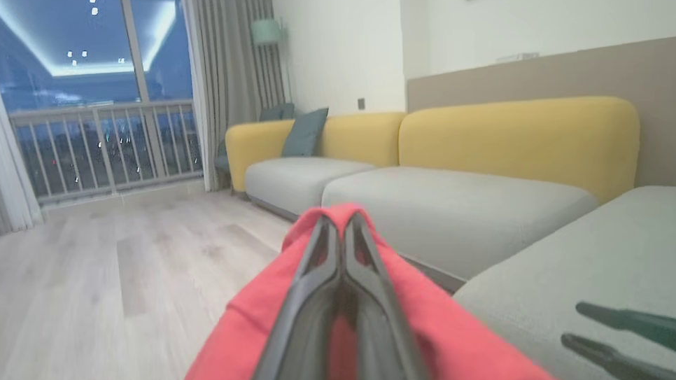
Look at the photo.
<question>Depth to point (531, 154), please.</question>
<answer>Roughly 147.7cm.</answer>
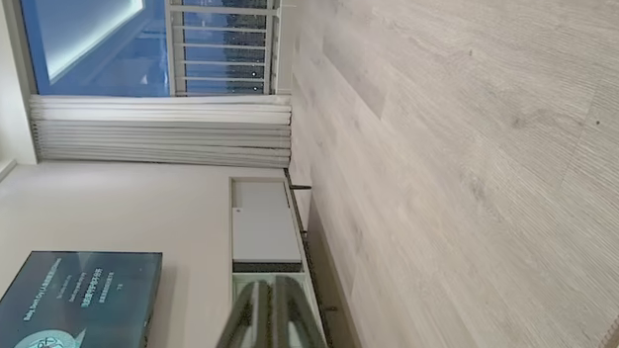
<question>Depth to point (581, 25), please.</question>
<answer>Roughly 76.5cm.</answer>
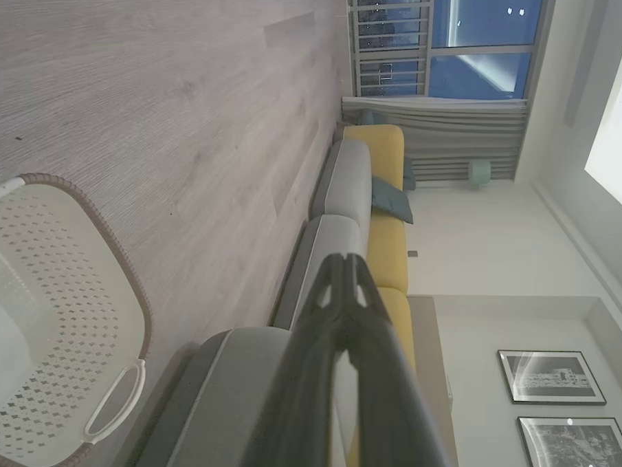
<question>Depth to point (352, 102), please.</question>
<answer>Roughly 382.8cm.</answer>
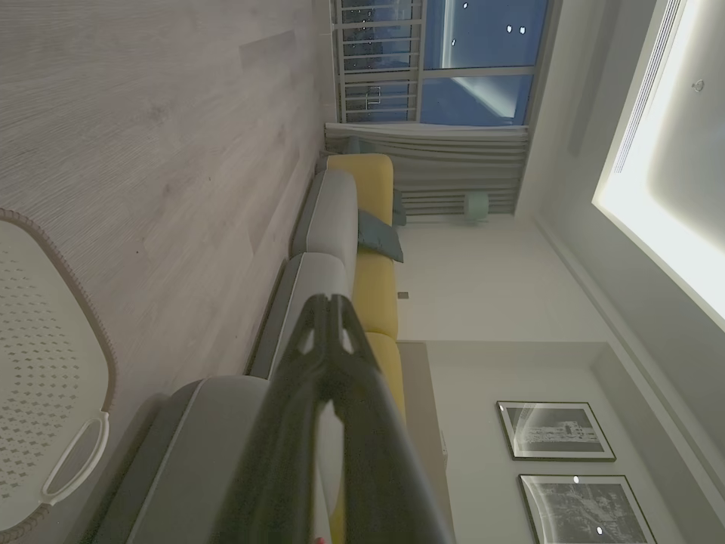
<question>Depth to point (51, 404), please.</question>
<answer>Roughly 45.0cm.</answer>
